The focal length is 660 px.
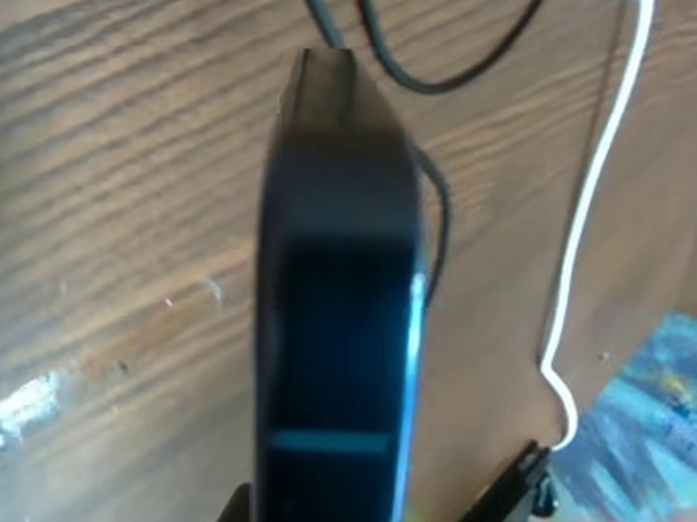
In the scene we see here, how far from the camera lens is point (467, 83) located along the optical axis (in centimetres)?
34.1

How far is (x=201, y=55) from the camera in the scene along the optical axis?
0.694 ft

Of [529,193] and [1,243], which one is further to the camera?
[529,193]

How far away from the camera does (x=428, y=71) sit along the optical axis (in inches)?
12.26

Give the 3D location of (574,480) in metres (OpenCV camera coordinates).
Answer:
(0.393, 0.387, 1.184)

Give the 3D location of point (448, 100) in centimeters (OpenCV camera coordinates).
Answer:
(4.8, -7.9, 33.3)

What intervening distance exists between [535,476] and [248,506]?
1.942ft

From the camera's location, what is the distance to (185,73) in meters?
0.210

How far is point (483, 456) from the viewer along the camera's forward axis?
21.80 inches

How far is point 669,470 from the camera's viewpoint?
1.062 m

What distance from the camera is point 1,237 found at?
17.9cm

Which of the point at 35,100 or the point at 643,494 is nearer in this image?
the point at 35,100

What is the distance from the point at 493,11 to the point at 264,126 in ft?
0.509

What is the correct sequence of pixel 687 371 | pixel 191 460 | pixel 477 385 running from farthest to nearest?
pixel 687 371 > pixel 477 385 > pixel 191 460

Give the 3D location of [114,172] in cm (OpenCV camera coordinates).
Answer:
(-7.3, -2.8, 20.1)

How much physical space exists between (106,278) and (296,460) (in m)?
0.175

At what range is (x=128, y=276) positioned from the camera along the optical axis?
21.8cm

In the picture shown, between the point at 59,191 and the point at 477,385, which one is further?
the point at 477,385

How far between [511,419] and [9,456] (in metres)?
0.456

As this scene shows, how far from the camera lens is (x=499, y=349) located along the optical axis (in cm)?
49.6

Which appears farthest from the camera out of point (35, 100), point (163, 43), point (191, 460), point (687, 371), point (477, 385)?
point (687, 371)

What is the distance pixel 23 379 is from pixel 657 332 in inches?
37.22
